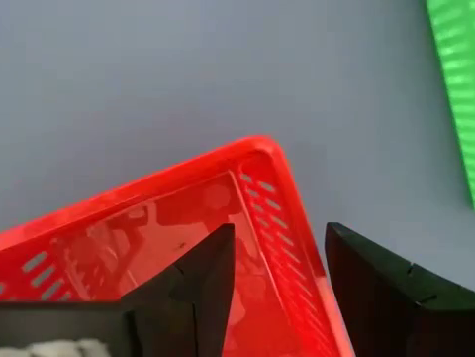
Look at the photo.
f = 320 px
In the picture from the camera on the wrist, what's the up/down difference between the red basket at (81,254) and the gripper's direction line?

2.8 cm down.

which way to nudge the arm for the red basket at (81,254), left or right

Left.

Along the direction of approach, how far does the red basket at (81,254) lie ahead of the tips?

Roughly 3.2 cm.

